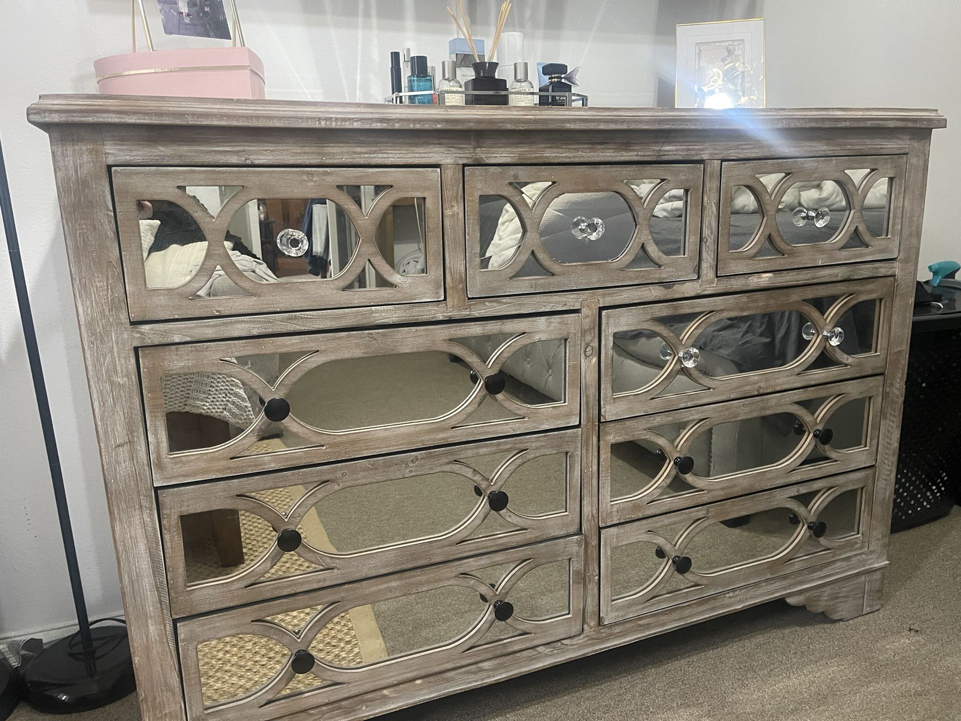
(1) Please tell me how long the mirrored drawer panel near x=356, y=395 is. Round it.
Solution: 0.6 metres
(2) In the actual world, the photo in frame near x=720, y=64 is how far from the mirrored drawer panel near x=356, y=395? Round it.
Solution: 1.1 metres
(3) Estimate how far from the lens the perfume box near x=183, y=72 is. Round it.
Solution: 1.5 metres
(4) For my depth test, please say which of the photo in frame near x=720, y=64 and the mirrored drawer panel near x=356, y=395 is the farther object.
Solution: the photo in frame
